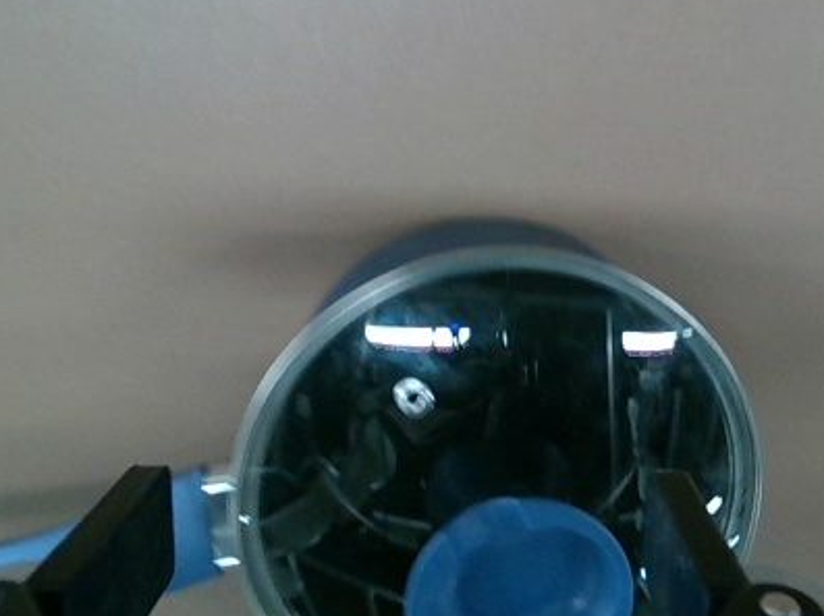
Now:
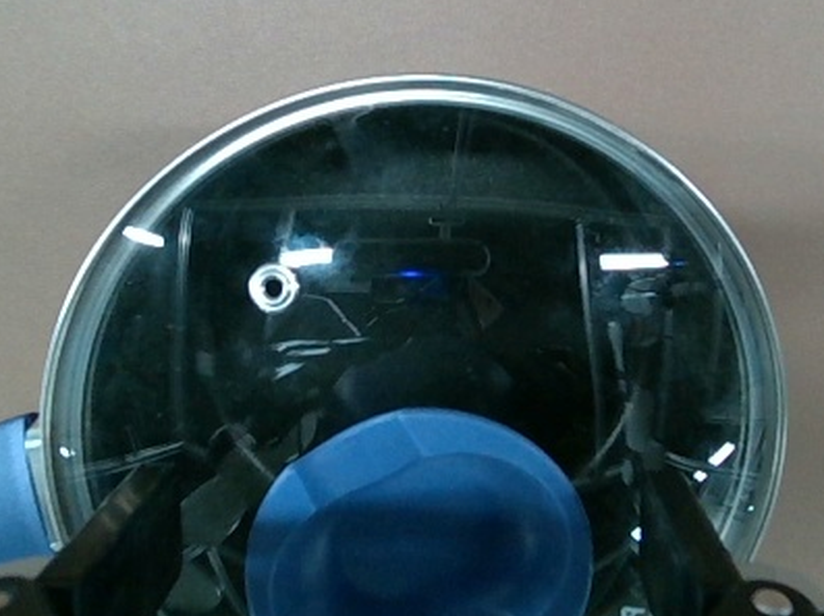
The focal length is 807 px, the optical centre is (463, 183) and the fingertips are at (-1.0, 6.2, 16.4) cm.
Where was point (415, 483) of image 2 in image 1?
[520, 545]
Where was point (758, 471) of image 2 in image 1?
[741, 516]
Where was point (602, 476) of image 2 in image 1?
[618, 518]
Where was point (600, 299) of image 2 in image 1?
[622, 380]
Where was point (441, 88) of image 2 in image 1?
[510, 253]
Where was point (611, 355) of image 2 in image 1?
[628, 426]
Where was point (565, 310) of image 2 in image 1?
[593, 390]
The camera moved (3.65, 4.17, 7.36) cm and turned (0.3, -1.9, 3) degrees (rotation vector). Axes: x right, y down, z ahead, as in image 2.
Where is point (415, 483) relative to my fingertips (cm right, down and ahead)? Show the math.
In image 1: (520, 545)
Lens distortion: small
Without the rotation = (520, 545) rotated by (-0.3, 1.9, -3) degrees = (566, 547)
Disparity in x = 566 - 415 = 151 px
Pixels from centre = 566 - 463 = 103 px
Depth = (focal length * move right - pixels from centre * move ahead) / disparity = (807 * 3.65 - 103 * 7.36) / 151 = (2945.55 - 758.08) / 151 = 2187.47 / 151 = 14.5 cm
Right of the camera = (x - centre x) * depth / focal length = (415 - 463) * 14.5 / 807 = -0.9 cm
Down from the camera = (y - centre y) * depth / focal length = (483 - 183) * 14.5 / 807 = 5.4 cm
Offset = (right, down, depth) - fingertips = (-0.9, 5.4, 14.5) - (-1.0, 6.2, 16.4) = (0.1, -0.8, -1.9) cm
Would the fingertips close on that exact spot? yes
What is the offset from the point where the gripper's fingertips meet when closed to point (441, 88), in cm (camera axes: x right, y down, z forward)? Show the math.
In image 1: (510, 253)
Lens distortion: small
Without the rotation = (510, 253) rotated by (-0.3, 1.9, -3) degrees = (541, 254)
Disparity in y = 254 - 88 = 166 px
Pixels from centre = 254 - 183 = 71 px
Depth = (focal length * move down - pixels from centre * move ahead) / disparity = (807 * 4.17 - 71 * 7.36) / 166 = (3365.19 - 522.56) / 166 = 2842.63 / 166 = 17.1 cm
Right of the camera = (x - centre x) * depth / focal length = (441 - 463) * 17.1 / 807 = -0.5 cm
Down from the camera = (y - centre y) * depth / focal length = (88 - 183) * 17.1 / 807 = -2.0 cm
Offset = (right, down, depth) - fingertips = (-0.5, -2.0, 17.1) - (-1.0, 6.2, 16.4) = (0.5, -8.2, 0.7) cm
Would the fingertips close on that exact spot? no
